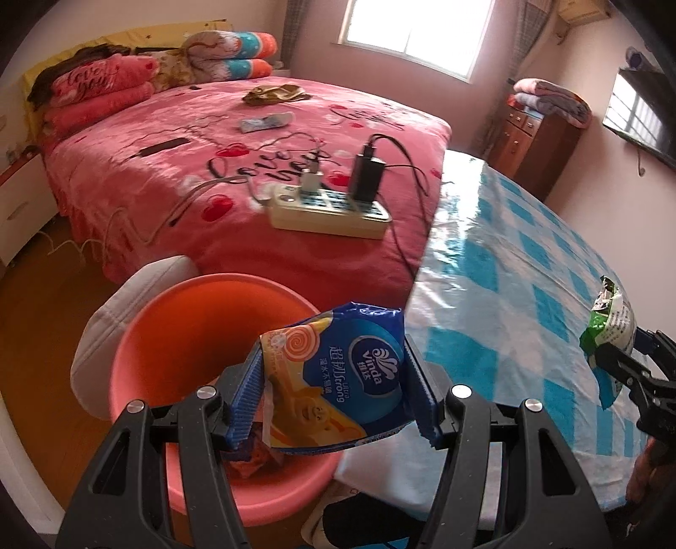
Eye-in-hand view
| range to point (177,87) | 1087 millimeters |
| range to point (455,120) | 2053 millimeters |
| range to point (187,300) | 221 millimeters |
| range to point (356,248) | 331 millimeters |
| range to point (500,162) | 1588 millimeters |
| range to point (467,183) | 331 millimeters |
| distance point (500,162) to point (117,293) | 2268 millimeters |
